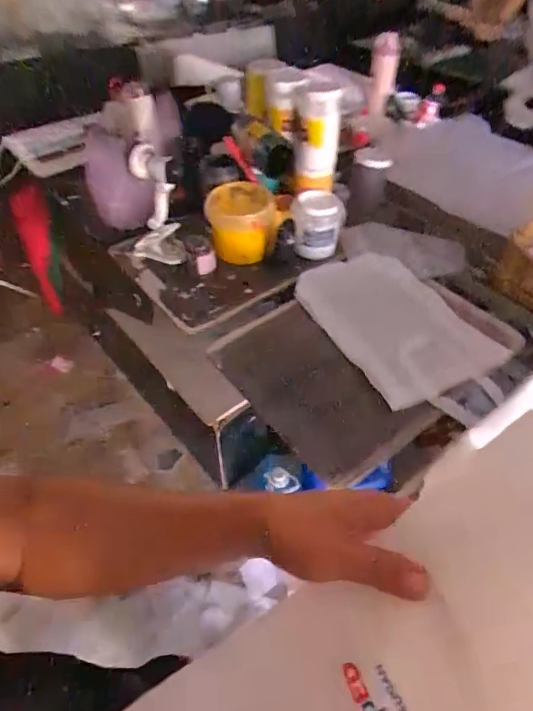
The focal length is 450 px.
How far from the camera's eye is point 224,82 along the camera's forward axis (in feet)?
4.24

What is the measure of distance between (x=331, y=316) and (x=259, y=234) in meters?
0.26

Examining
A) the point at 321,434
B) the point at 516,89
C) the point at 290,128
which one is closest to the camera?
the point at 321,434

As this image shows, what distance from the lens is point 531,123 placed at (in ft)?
6.82

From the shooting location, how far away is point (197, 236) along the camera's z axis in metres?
1.11

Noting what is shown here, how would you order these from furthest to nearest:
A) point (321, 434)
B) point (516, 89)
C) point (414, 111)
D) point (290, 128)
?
point (516, 89) → point (414, 111) → point (290, 128) → point (321, 434)

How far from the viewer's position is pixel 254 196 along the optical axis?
3.630 feet

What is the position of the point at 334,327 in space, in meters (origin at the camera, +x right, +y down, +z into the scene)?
(0.166, -0.068, 1.103)

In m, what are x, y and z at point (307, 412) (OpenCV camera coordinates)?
(0.085, 0.119, 0.943)

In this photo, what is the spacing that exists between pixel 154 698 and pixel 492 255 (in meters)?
1.07

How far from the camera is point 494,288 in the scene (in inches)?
41.88

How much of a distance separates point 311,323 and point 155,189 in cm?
47.1

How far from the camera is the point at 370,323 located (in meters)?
1.08

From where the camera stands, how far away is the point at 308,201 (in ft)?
3.70

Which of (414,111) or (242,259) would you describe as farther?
(414,111)

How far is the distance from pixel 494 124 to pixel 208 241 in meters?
1.78

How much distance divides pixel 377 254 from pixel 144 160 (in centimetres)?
60.0

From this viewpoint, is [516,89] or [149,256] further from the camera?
[516,89]

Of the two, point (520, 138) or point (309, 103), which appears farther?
point (520, 138)

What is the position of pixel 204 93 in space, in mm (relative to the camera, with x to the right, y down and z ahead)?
(-204, -865, 1489)

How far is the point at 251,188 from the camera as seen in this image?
3.605ft

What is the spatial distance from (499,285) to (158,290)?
32.40 inches

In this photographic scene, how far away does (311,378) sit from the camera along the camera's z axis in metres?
0.94
